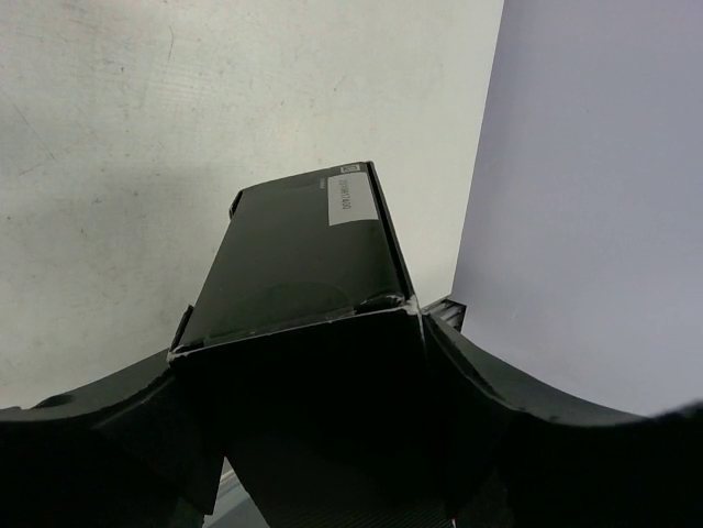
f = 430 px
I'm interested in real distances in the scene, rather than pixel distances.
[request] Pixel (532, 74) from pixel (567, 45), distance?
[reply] Looks like 6.2cm.
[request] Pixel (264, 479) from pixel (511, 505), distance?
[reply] Looks like 6.8cm.
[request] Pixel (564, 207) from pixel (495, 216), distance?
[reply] Looks like 11.5cm.
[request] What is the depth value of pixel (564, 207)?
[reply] I'd say 71.5cm.
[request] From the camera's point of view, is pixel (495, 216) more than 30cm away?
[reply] yes
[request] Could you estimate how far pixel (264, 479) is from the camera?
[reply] It's 11.0cm away.
